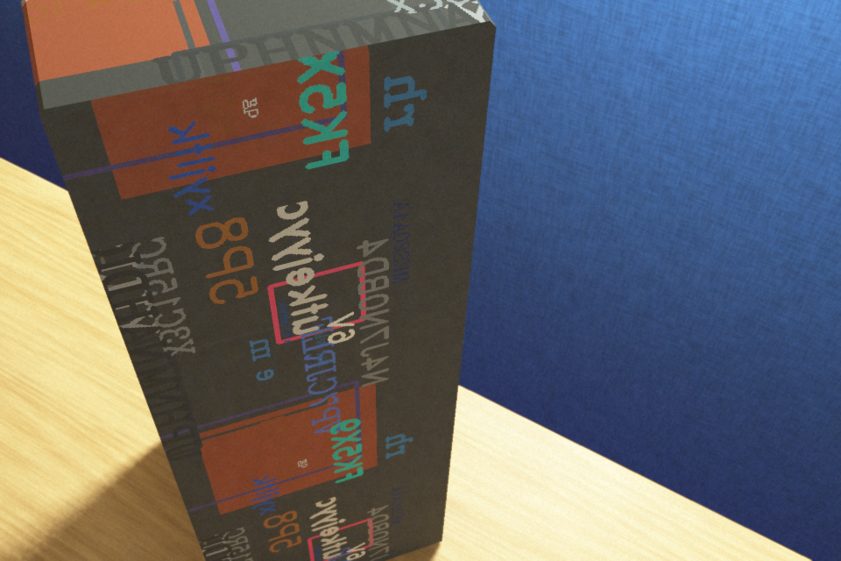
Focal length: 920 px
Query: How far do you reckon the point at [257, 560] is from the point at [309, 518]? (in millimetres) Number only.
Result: 23
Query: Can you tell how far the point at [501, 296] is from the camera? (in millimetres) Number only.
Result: 856
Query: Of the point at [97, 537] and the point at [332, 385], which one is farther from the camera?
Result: point at [97, 537]
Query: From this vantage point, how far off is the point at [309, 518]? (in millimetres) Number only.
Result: 256
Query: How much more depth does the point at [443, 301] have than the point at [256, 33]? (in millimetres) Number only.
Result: 56
